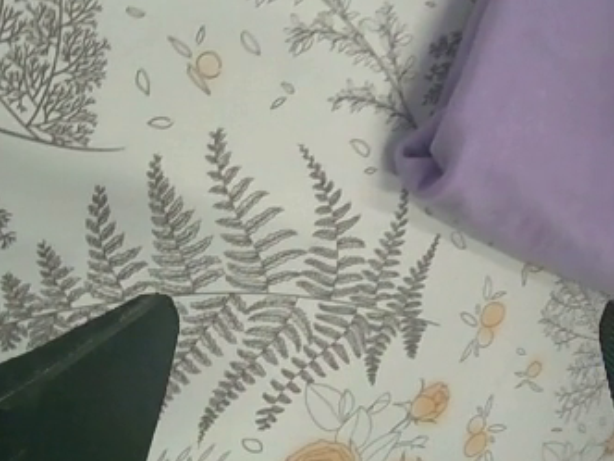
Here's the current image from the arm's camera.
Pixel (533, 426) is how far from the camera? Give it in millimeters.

Maybe 326 mm.

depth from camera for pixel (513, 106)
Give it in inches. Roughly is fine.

10 in from the camera.

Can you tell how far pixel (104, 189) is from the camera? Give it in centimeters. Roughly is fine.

Its depth is about 21 cm.

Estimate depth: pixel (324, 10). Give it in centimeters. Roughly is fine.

About 22 cm.

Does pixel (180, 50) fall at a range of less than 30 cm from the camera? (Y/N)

Y

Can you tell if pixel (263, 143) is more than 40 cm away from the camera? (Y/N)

N

